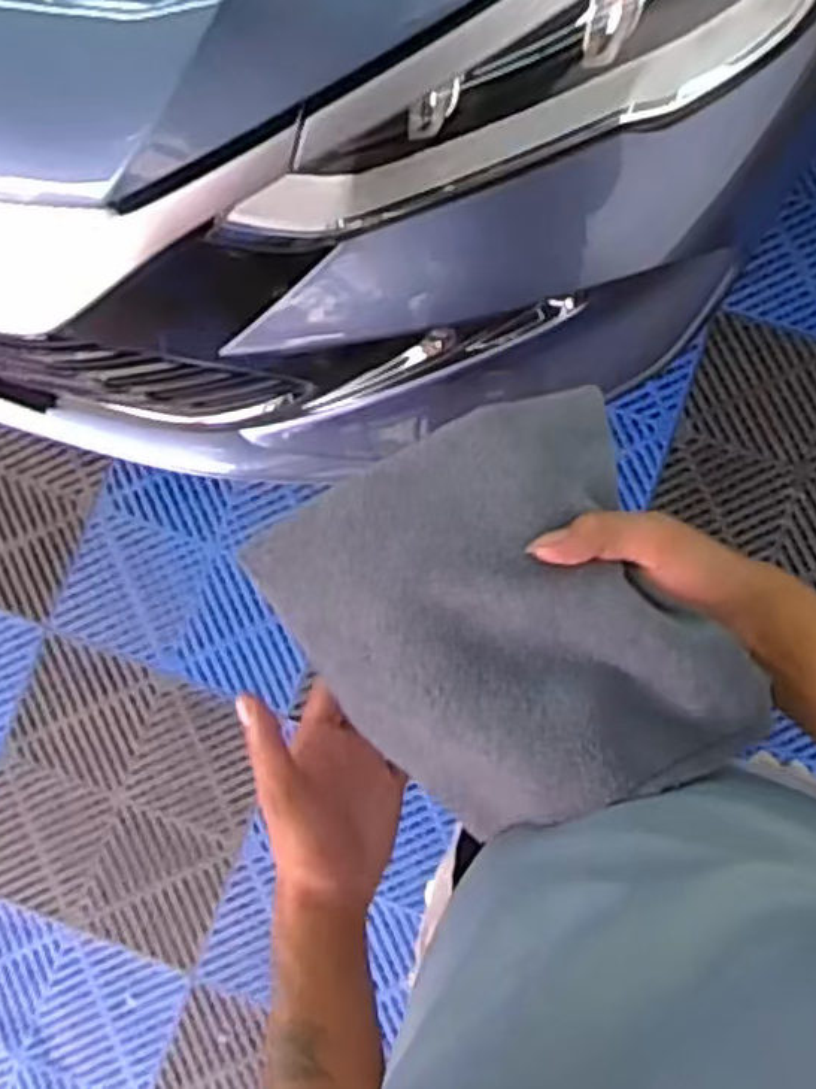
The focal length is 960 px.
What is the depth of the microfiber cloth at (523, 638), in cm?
43.8
